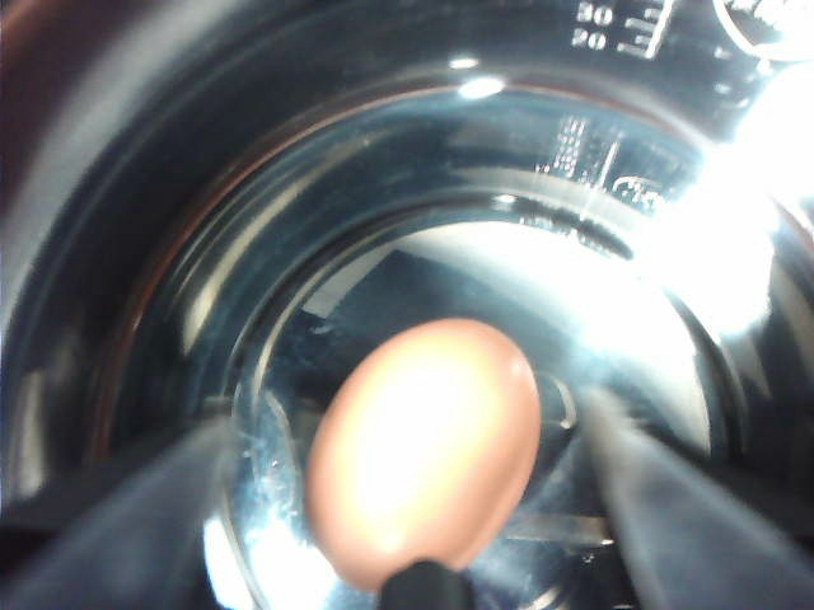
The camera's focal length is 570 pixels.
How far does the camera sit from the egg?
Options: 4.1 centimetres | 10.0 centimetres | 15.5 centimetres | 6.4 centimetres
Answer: 10.0 centimetres
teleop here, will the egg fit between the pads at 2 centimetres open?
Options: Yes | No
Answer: No
